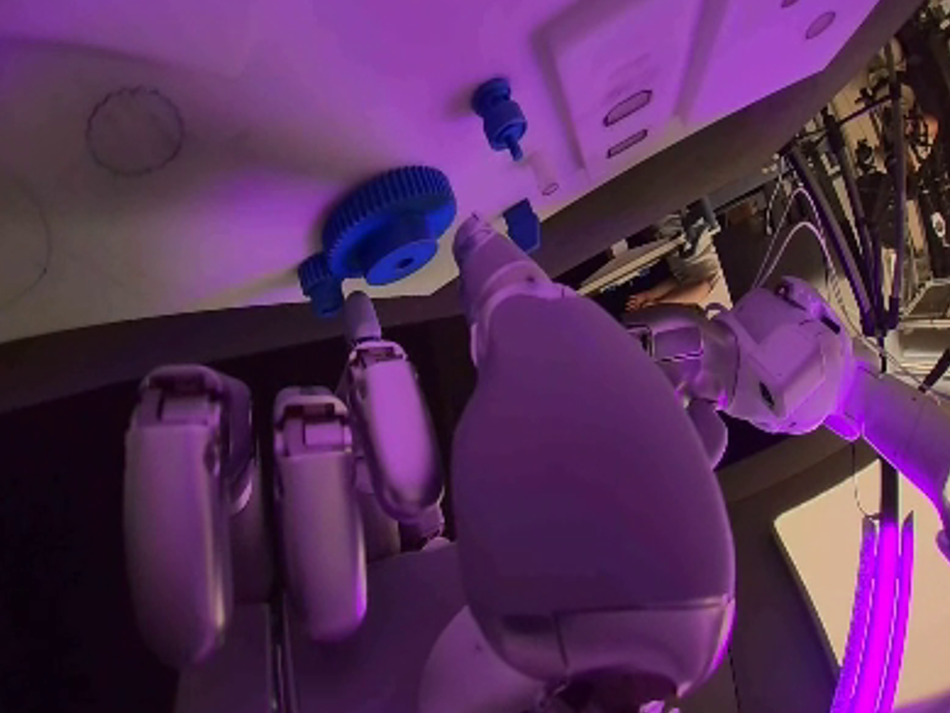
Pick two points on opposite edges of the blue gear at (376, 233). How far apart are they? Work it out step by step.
True size: about 5.7 cm
Edges: (329, 257), (453, 195)
Size in pixels = sqrt((453 - 329)^2 + (257 - 195)^2) = 139 px
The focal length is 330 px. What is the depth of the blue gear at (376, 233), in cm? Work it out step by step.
Depth = focal length * true size / size in pixels = 330 * 5.7 / 139 = 13.5 cm
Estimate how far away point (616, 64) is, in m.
0.089
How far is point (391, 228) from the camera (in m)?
0.129
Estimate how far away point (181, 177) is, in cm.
6.8
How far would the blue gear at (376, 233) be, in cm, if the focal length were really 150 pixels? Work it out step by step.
Depth = focal length * true size / size in pixels = 150 * 5.7 / 139 = 6.2 cm
